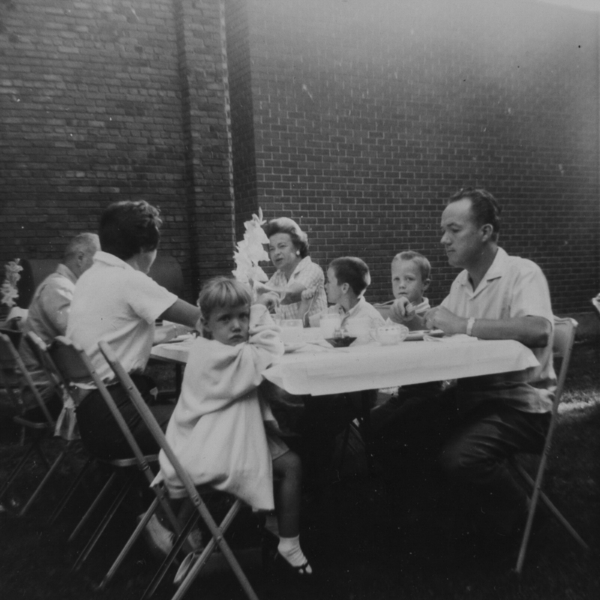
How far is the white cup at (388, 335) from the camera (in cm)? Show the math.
Opposite edges: (373, 336), (408, 331)
Physical size ≈ 15.2 cm
Apparent size = sqrt((408 - 373)^2 + (336 - 331)^2) = 35 px
Focal length ≈ 740 px
Depth = focal length * physical size / apparent size = 740 * 15.2 / 35 = 321.4 cm
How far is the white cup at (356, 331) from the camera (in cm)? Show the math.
Opposite edges: (345, 329), (372, 329)
Physical size ≈ 12.5 cm
Apparent size = 372 - 345 = 27 px
Depth = focal length * physical size / apparent size = 740 * 12.5 / 27 = 342.6 cm
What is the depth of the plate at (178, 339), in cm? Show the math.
Opposite edges: (156, 343), (195, 334)
Physical size ≈ 23.4 cm
Apparent size = sqrt((195 - 156)^2 + (343 - 334)^2) = 40 px
Depth = focal length * physical size / apparent size = 740 * 23.4 / 40 = 432.9 cm
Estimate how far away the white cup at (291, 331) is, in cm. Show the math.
Opposite edges: (280, 331), (303, 331)
Physical size ≈ 11.8 cm
Apparent size = 303 - 280 = 23 px
Depth = focal length * physical size / apparent size = 740 * 11.8 / 23 = 379.7 cm
